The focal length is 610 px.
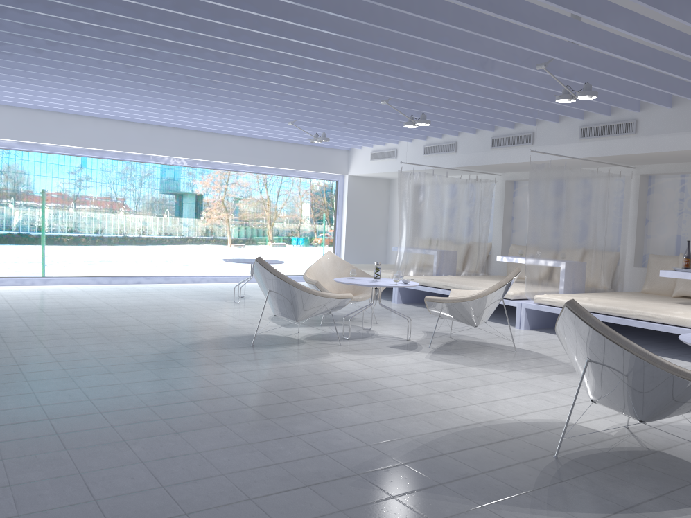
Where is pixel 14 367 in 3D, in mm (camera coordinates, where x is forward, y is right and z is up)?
(4122, -2220, -727)

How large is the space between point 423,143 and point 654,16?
14.6 feet

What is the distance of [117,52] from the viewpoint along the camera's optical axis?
17.4 ft

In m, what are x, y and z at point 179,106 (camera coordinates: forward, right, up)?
(7.76, -2.10, 1.92)

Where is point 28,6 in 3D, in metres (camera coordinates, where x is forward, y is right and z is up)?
(4.29, -2.22, 1.77)

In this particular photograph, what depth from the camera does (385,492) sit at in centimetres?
245

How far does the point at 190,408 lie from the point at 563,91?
13.4ft

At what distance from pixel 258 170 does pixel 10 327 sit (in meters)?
5.65

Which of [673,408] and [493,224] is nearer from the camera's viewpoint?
[673,408]

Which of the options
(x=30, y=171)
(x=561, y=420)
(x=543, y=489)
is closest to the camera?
(x=543, y=489)

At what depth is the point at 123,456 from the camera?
269 centimetres

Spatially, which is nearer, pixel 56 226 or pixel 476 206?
pixel 476 206

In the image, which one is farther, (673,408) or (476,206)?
(476,206)

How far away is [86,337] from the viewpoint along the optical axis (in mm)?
5227

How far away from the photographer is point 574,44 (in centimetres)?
494

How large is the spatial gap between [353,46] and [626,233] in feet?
15.6

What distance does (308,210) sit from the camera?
13.1 m

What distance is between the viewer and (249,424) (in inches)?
126

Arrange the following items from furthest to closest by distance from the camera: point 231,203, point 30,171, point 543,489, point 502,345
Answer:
point 231,203, point 30,171, point 502,345, point 543,489

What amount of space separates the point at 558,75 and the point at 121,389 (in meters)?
4.36

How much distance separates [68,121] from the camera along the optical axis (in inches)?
342

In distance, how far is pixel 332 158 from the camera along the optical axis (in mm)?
11194

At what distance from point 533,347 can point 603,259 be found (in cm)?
252
